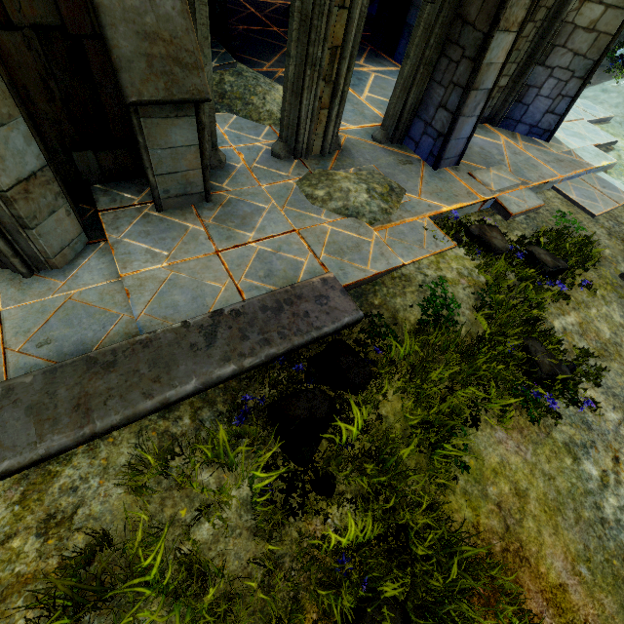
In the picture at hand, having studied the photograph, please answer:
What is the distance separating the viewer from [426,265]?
438cm

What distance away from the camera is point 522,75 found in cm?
685

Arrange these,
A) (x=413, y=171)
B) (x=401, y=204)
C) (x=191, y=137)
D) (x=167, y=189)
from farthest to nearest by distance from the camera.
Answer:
(x=413, y=171) > (x=401, y=204) > (x=167, y=189) > (x=191, y=137)

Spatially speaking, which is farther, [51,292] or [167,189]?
[167,189]

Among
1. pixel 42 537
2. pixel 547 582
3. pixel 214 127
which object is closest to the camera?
pixel 42 537

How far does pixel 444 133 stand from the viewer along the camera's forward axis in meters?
5.52

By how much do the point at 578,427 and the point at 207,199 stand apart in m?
5.47

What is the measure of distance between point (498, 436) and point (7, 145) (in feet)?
17.4

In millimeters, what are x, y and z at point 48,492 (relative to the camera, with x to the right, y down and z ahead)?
(-1988, 1363, 2352)

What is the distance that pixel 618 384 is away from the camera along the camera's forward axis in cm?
424

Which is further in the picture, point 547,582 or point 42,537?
point 547,582

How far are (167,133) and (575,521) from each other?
5817 mm

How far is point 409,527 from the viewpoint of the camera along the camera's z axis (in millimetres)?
2553

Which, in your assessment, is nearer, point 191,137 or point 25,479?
point 25,479

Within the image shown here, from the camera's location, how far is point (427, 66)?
5.18 metres

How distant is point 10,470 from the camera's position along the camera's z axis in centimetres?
221

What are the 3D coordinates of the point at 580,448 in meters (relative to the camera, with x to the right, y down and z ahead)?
(3.09, 1.56, 3.59)

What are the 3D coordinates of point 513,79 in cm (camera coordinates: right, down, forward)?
(449, -519, 696)

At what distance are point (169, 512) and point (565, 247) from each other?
22.5 feet

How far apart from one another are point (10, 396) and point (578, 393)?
5.92 m

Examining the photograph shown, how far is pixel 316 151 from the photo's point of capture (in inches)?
214

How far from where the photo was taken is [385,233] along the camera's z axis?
15.0 ft

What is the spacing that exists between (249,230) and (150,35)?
6.57 ft
